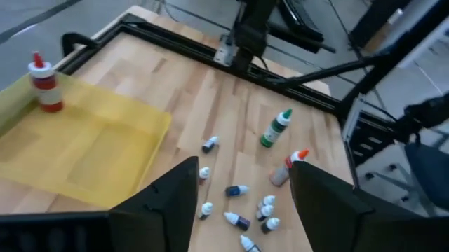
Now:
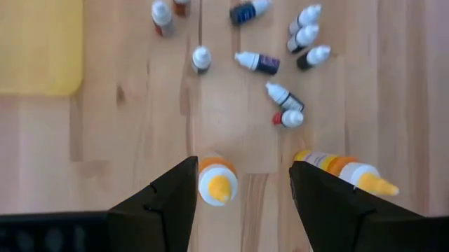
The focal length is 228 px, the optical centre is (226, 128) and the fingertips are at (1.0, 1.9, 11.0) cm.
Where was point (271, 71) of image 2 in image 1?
[244, 227]
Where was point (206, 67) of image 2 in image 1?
[208, 215]
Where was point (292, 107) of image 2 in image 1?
out of view
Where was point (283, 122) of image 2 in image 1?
out of view
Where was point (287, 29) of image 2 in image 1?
[256, 205]
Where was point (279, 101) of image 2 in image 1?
[247, 248]
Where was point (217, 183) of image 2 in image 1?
out of view
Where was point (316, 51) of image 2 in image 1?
[272, 220]
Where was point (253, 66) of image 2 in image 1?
[234, 221]
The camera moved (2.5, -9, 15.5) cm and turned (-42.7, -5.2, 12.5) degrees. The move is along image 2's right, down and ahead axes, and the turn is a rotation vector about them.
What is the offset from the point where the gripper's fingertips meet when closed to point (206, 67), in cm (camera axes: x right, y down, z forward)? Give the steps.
Match in image 1: (208, 215)
Lens distortion: small
Corrected for the turn = (208, 215) rotated by (42.7, 5.2, -12.5) degrees = (229, 38)
Disparity in y = 38 - 67 = -29 px
Pixels from centre = 38 - 128 = -90 px
Depth = (focal length * move down - pixels from centre * move ahead) / disparity = (228 * (-9) - (-90) * 15.5) / (-29) = (-2052 - (-1395)) / (-29) = -657 / (-29) = 22.7 cm
Right of the camera = (x - centre x) * depth / focal length = (206 - 226) * 22.7 / 228 = -2.0 cm
Down from the camera = (y - centre y) * depth / focal length = (67 - 128) * 22.7 / 228 = -6.1 cm
Offset = (right, down, depth) - fingertips = (-2.0, -6.1, 22.7) - (1.0, 1.9, 11.0) = (-3.0, -8.0, 11.7) cm
Would closing now pinch that exact spot? no
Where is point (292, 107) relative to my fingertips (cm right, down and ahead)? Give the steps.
Match in image 1: out of view, so can't triangulate
Estimated depth: about 24.7 cm
Right of the camera = (x - centre x) * depth / focal length = (292 - 226) * 24.7 / 228 = 7.2 cm
Down from the camera = (y - centre y) * depth / focal length = (107 - 128) * 24.7 / 228 = -2.3 cm
Offset = (right, down, depth) - fingertips = (7.2, -2.3, 24.7) - (1.0, 1.9, 11.0) = (6.2, -4.2, 13.7) cm
Would closing now pinch that exact spot? no
